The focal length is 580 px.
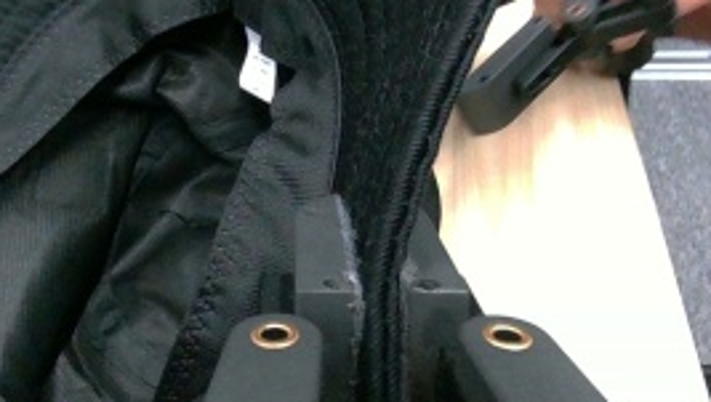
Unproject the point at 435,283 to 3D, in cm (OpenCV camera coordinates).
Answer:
(1.1, 1.1, 8.2)

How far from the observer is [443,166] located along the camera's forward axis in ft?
0.924

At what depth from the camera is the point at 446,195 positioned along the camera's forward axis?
270 mm

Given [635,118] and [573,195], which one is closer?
[573,195]

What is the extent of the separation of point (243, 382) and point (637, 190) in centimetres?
24.5

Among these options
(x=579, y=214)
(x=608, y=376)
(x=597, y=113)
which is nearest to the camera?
(x=608, y=376)

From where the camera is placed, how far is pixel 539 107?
301mm

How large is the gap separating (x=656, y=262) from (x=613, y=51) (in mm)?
110

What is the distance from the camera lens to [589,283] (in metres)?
0.237

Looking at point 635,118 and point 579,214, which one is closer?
point 579,214

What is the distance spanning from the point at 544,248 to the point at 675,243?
3.033ft

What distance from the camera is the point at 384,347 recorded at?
0.261 feet

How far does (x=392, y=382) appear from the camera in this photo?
78 millimetres

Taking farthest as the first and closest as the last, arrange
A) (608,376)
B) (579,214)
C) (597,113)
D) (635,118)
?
(635,118) > (597,113) > (579,214) > (608,376)

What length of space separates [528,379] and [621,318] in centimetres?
18.4

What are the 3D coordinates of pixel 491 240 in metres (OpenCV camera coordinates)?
(0.057, 0.017, 0.252)

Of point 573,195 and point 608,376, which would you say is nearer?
point 608,376

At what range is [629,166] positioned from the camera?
273 mm

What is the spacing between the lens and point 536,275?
240mm

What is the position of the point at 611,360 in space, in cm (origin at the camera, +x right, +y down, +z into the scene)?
(9.2, 5.8, 21.6)

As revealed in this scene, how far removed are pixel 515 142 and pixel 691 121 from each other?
111.1 cm

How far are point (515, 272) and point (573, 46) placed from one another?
0.295ft

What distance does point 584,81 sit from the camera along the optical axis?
0.311 m
